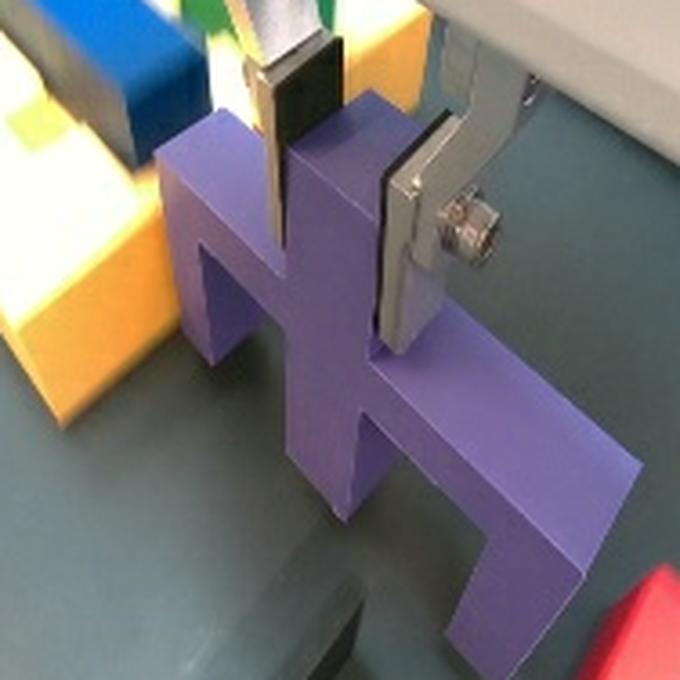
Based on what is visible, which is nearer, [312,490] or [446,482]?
[446,482]

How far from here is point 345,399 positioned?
16.8 centimetres

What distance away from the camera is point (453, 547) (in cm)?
21.2

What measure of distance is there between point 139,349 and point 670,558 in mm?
222

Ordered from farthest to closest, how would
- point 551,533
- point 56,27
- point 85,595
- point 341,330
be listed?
point 56,27, point 85,595, point 341,330, point 551,533

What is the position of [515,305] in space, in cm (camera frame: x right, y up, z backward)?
(8.3, 1.2, -27.2)

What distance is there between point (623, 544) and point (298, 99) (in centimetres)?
17.7

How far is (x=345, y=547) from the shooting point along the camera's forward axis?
20.9 centimetres

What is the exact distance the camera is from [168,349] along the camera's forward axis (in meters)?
0.245

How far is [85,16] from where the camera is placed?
0.712 feet

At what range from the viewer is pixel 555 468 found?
14.0 cm

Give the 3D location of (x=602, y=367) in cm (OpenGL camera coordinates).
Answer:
(11.9, -0.9, -25.8)

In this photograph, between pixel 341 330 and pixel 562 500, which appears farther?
pixel 341 330

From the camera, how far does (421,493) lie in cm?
22.2

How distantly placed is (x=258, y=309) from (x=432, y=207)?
0.132 m

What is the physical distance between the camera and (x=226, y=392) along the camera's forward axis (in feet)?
0.778

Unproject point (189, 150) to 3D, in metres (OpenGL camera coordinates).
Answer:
(-0.051, 0.048, -0.193)

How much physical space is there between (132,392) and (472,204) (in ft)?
0.553

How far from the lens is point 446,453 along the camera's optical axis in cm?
14.4

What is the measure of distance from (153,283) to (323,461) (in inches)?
3.53

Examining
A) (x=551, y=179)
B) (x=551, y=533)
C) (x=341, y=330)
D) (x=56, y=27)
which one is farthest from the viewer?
(x=551, y=179)

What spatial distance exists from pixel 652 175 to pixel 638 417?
0.131 m

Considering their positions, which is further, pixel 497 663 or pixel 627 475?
pixel 497 663
